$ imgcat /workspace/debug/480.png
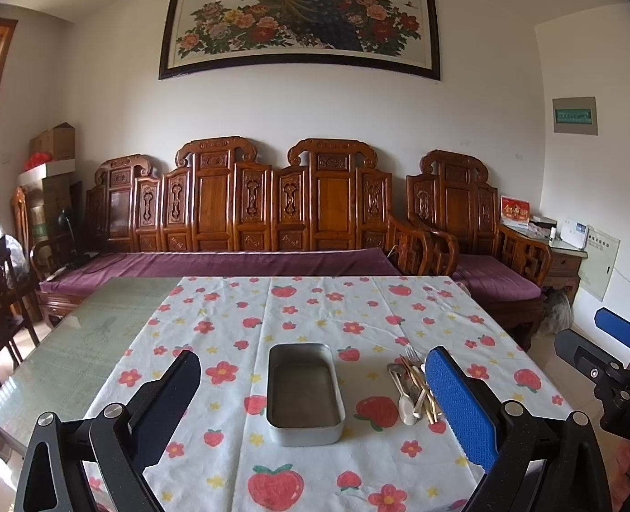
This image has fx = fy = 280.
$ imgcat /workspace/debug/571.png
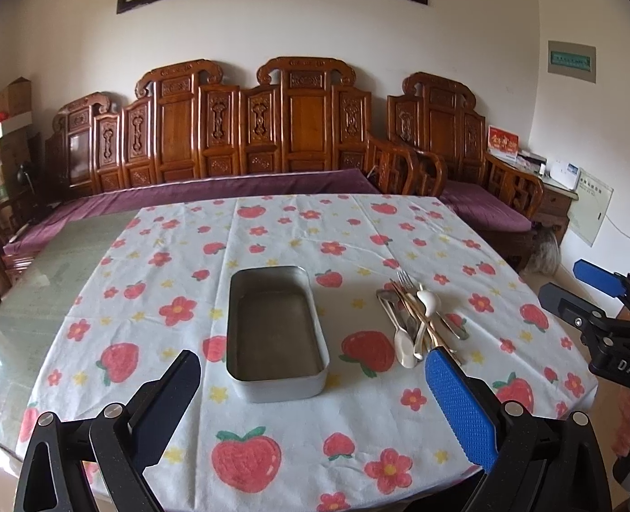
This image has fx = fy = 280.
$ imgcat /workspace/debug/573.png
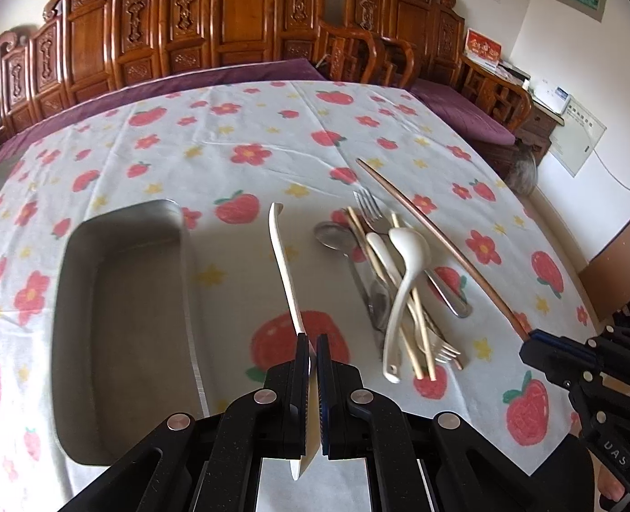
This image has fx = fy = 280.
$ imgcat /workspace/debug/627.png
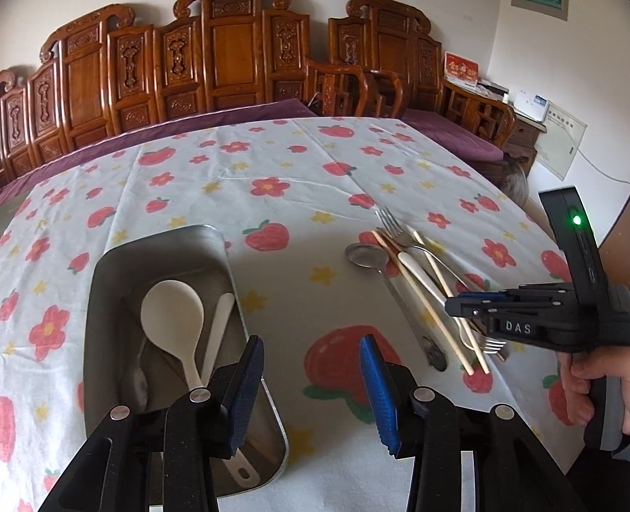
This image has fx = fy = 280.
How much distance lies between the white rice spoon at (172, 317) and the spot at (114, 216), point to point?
0.8ft.
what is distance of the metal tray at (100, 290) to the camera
0.6ft.
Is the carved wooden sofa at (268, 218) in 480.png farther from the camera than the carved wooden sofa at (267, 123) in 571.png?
Yes.
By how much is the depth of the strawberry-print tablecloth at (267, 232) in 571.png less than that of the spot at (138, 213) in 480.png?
2.9ft.
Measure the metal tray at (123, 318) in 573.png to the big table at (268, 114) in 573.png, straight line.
1.3ft.
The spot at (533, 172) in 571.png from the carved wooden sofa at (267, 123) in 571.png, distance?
5.5ft.
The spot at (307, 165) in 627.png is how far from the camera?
1.4ft.
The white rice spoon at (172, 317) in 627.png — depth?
0.7ft.
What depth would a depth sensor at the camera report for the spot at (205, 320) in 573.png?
0.7ft.
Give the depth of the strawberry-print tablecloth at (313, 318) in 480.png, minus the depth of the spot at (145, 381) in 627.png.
1.8ft.
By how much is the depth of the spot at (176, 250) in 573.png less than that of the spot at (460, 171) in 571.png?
4.2ft.
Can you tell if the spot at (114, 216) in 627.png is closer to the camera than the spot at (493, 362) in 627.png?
No.
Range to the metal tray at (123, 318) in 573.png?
0.7ft.
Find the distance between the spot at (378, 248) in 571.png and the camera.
2.0ft.
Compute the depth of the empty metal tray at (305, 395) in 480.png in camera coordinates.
1.6ft.
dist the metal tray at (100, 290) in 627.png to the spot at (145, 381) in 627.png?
0.3ft.
